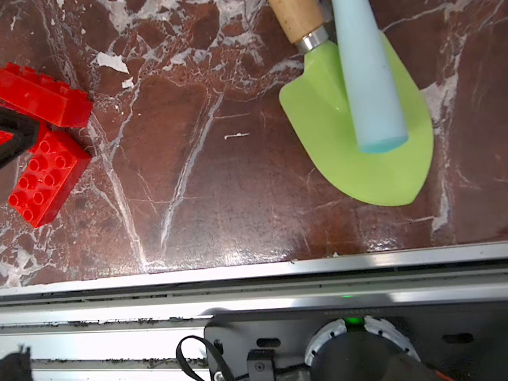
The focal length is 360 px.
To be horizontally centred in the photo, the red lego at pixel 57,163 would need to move right.
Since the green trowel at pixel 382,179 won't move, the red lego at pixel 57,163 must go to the right in the image to meet it.
